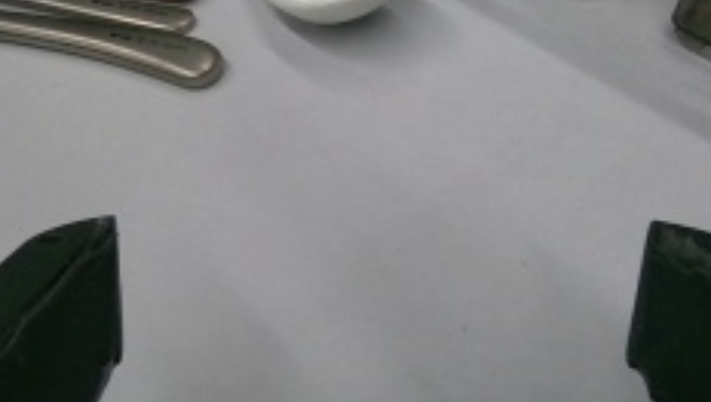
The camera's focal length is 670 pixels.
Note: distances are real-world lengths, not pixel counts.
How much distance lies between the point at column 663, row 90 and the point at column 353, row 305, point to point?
11.3cm.

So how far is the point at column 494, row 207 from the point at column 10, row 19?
17.3cm.

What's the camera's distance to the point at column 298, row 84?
20.0cm.

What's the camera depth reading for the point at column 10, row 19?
22.0cm.

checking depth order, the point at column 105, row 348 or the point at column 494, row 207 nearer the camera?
The point at column 105, row 348.

